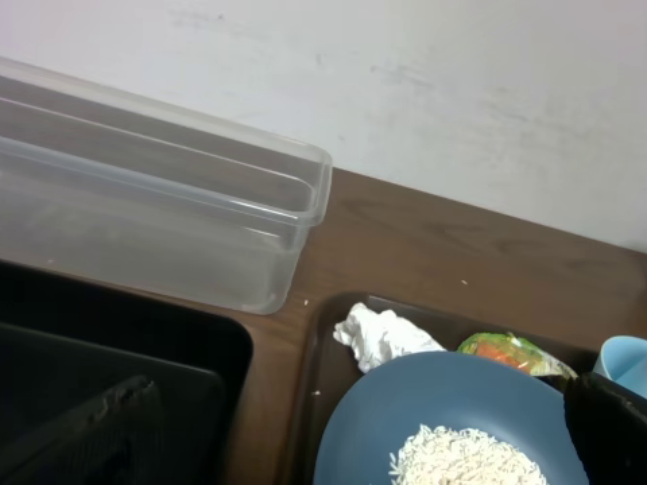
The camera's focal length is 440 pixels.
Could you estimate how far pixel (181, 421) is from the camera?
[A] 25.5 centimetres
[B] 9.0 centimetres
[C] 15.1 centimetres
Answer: [A]
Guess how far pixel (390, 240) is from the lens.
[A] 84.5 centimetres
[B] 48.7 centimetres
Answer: [B]
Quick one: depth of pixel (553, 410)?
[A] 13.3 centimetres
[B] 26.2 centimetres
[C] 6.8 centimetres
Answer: [B]
